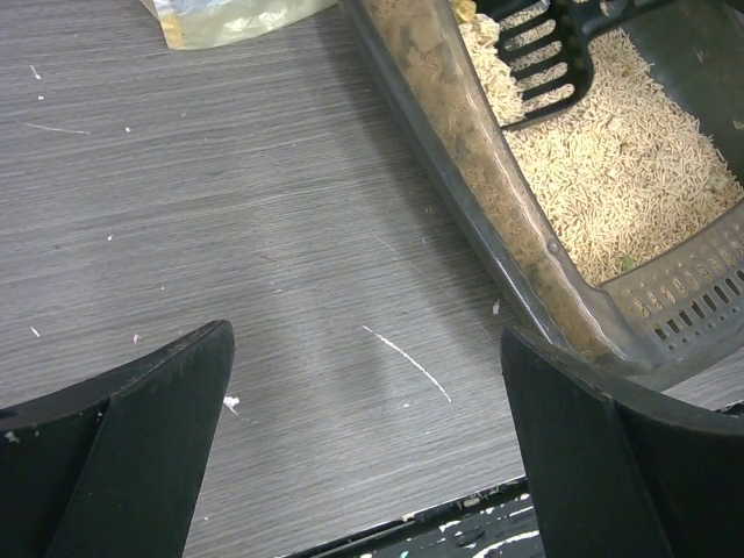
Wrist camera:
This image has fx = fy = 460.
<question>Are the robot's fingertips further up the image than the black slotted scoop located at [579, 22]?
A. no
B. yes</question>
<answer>A</answer>
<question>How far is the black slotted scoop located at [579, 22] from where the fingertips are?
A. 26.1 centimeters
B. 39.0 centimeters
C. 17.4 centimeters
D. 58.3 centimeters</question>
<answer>A</answer>
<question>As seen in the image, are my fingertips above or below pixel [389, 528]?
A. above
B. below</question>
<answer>A</answer>
